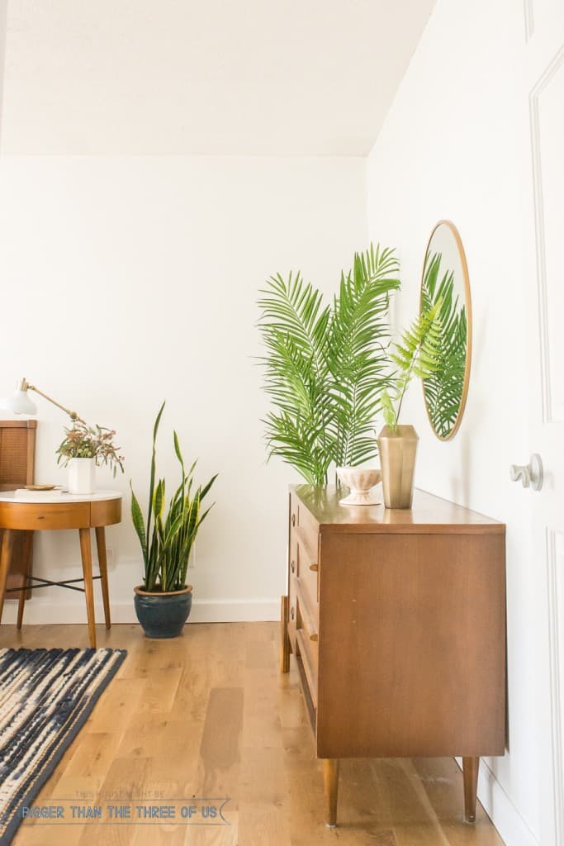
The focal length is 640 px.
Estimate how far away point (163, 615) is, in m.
3.400
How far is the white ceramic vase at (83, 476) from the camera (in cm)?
344.1
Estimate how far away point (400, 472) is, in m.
2.074
